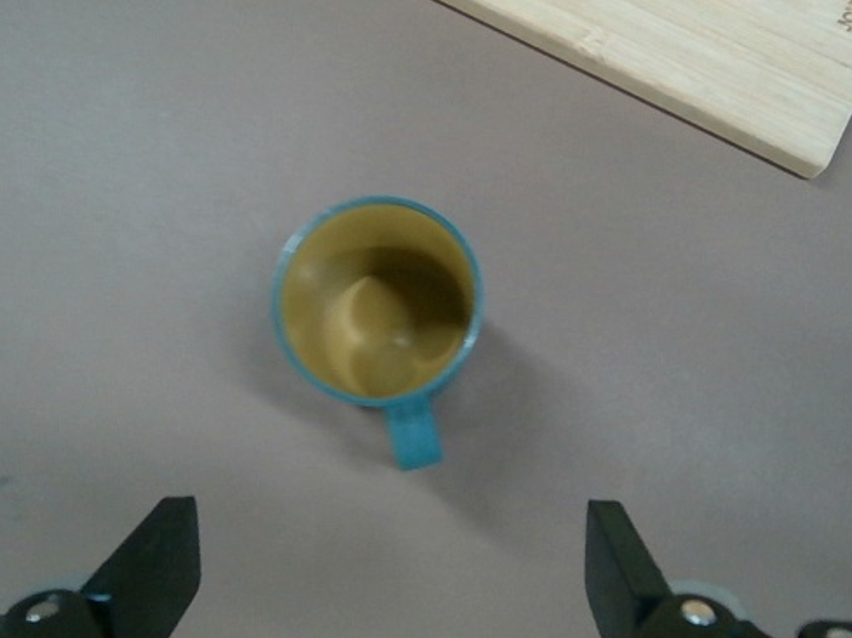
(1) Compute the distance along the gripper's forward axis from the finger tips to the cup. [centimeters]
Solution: ~20 centimeters
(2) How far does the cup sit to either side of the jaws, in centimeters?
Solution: 2 centimeters left
